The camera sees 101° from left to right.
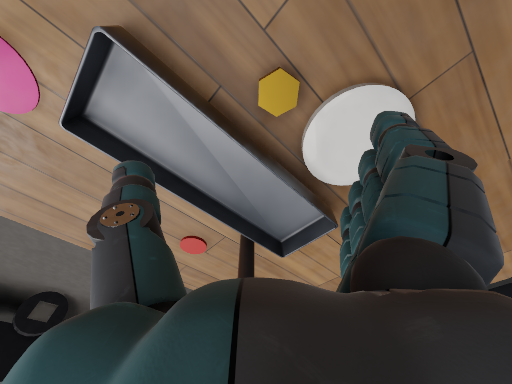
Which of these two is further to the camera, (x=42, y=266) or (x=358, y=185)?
(x=42, y=266)

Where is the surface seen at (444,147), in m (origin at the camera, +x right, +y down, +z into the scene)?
(0.082, -0.019, 0.092)

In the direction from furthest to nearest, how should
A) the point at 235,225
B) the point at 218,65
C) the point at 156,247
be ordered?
1. the point at 235,225
2. the point at 218,65
3. the point at 156,247

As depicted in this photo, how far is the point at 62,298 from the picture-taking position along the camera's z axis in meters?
2.467

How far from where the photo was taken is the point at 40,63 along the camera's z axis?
29.5 cm

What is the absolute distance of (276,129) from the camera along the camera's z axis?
35.6cm

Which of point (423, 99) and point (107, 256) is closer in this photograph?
point (107, 256)

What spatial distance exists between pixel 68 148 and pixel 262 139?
0.346m

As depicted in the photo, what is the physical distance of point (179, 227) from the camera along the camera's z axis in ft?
1.677

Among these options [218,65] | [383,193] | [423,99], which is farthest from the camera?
[423,99]

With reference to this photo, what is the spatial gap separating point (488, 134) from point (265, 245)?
1.489 ft

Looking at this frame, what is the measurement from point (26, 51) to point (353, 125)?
0.474 meters

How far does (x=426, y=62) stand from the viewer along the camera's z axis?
0.296m

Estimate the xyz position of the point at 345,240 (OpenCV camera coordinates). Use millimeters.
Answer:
(70, 38, 164)

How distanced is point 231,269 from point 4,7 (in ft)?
2.076

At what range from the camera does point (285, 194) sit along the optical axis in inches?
17.32

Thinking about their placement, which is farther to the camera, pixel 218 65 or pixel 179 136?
pixel 179 136

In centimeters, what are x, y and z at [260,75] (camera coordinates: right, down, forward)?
(0.6, -16.8, 30.5)

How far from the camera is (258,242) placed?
47.1 cm

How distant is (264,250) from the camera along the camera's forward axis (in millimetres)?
571

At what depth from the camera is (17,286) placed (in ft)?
7.875

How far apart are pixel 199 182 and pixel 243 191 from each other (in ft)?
0.294

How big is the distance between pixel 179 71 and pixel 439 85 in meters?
0.382
